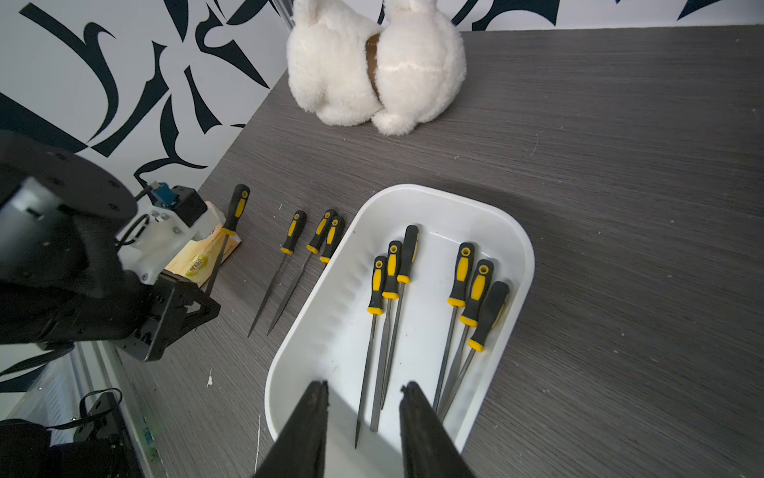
the white storage box located at (x=413, y=192) offset from the jaw tips along pointing direction: 7.7 inches
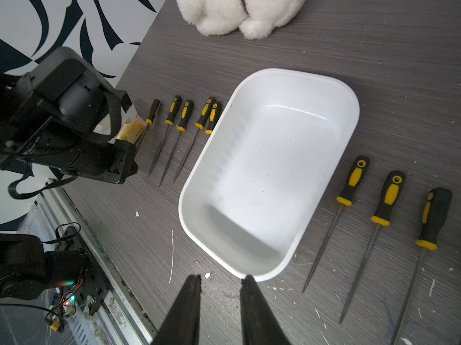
the storage box located at (x=271, y=166) offset from the jaw tips along pointing direction: 8.1 inches
